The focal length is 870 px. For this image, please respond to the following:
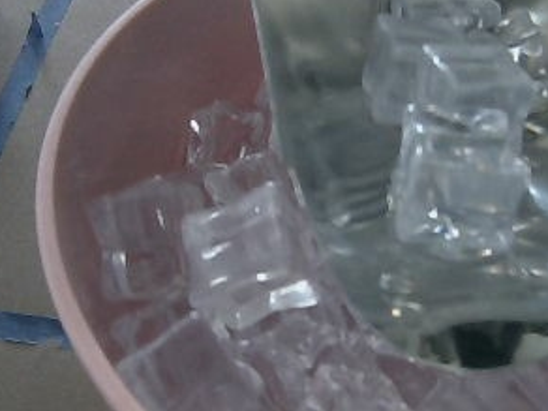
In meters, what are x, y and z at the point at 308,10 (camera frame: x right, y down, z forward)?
(0.008, -0.045, 0.203)

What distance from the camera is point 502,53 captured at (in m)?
0.20

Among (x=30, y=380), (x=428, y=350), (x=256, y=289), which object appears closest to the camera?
(x=428, y=350)

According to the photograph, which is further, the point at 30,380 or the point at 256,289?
the point at 30,380

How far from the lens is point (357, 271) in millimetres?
182

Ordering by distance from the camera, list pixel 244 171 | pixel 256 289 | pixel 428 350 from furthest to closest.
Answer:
pixel 244 171
pixel 256 289
pixel 428 350

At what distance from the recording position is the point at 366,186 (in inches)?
7.48

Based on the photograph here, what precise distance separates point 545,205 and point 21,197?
0.18 metres

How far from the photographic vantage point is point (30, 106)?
328 millimetres

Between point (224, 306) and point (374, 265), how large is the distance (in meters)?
0.04

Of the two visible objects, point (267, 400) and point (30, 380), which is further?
point (30, 380)

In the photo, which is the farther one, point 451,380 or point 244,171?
point 244,171

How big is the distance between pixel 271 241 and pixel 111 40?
0.188 ft

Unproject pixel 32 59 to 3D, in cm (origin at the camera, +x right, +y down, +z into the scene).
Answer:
(-9.1, -5.5, 34.3)

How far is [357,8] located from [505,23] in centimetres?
3.7

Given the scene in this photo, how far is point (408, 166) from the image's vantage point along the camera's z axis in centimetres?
19.0

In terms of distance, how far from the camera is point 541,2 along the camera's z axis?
0.701ft

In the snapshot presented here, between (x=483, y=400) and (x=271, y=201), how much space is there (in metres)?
0.07

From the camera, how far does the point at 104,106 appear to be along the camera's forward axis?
0.649ft

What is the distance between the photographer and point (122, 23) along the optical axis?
0.666 feet

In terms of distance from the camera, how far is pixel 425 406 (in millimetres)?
184

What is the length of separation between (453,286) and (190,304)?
0.194 ft

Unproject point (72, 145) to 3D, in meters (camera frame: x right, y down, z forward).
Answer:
(-0.041, -0.012, 0.186)
